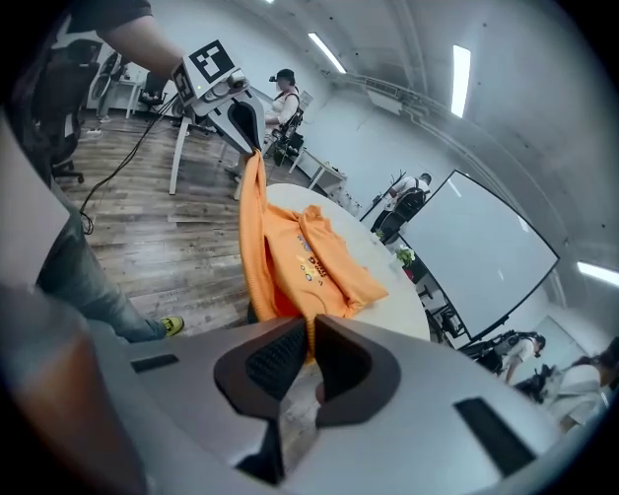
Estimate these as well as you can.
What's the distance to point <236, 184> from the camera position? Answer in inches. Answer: 72.7in.
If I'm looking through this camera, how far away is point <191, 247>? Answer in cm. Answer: 93.8cm.
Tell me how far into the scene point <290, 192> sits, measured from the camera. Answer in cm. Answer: 63.6cm.
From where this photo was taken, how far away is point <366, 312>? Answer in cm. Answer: 37.2cm.
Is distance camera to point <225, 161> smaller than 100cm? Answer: No.
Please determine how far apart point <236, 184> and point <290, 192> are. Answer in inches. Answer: 65.0in.
